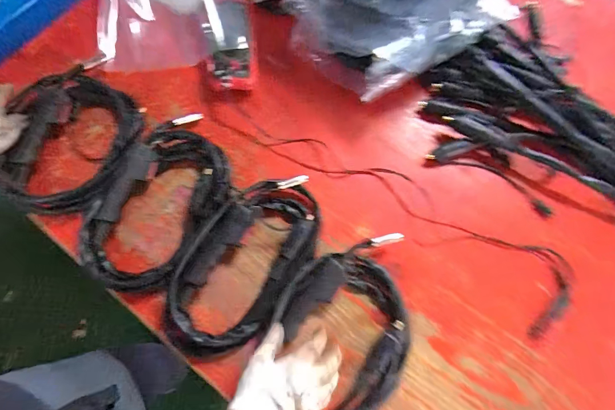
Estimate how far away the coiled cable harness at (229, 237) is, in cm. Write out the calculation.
Edges: (303, 175), (184, 352)
Actual size ≈ 37.5 cm
Size in the image = √((303 − 184)² + (352 − 175)²) = 213 px
Focal length ≈ 360 px
Depth = focal length × actual size / size in the image = 360 × 37.5 / 213 = 63.4 cm
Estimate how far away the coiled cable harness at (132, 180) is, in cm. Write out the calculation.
Edges: (205, 139), (99, 281)
Actual size ≈ 32.2 cm
Size in the image = √((205 − 99)² + (281 − 139)²) = 177 px
Depth = focal length × actual size / size in the image = 360 × 32.2 / 177 = 65.5 cm
